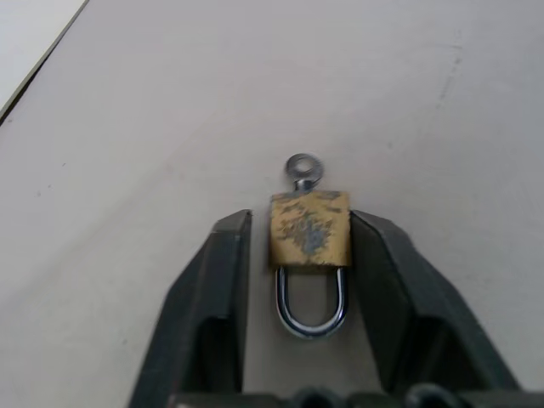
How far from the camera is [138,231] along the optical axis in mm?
117

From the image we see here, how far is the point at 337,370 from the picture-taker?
0.085 m

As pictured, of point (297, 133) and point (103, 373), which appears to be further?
point (297, 133)

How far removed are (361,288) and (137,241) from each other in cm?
7.5

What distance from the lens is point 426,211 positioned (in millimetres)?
105

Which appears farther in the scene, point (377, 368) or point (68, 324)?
point (68, 324)

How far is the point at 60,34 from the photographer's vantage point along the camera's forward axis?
0.587ft

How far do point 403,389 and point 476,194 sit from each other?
6.8 centimetres

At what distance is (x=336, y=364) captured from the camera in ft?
0.281

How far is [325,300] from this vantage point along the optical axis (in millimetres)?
96

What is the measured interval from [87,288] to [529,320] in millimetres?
133

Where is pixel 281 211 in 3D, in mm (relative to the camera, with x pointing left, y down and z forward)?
(-3, 2, 103)

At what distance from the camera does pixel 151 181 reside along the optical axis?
0.411 feet

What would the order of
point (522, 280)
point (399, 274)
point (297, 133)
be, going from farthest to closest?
point (297, 133) → point (522, 280) → point (399, 274)

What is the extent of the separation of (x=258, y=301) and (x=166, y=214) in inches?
1.85

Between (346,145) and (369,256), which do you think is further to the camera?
(346,145)

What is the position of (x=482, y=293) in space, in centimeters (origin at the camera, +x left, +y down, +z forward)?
(-6.0, 2.6, 9.4)

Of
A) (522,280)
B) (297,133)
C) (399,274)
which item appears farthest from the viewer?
(297,133)

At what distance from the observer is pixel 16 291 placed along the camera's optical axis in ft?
0.371

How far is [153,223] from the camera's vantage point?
11.7 cm

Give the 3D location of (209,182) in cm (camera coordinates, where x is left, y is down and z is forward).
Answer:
(2.2, -0.8, 12.1)

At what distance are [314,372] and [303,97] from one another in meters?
0.099

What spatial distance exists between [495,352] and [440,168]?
6.6cm
